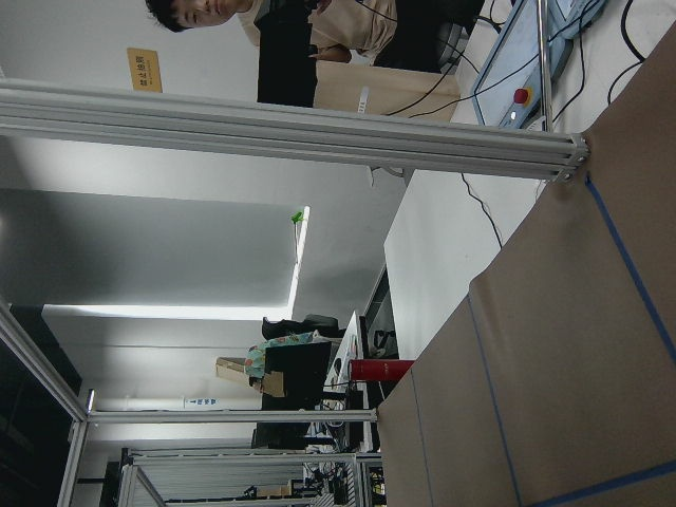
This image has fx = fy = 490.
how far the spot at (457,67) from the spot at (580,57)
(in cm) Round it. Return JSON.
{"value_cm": 55}
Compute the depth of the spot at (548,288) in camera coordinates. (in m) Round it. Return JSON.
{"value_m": 0.73}
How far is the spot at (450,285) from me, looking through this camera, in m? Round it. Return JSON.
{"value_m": 1.34}
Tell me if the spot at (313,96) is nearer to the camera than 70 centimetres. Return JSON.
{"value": false}
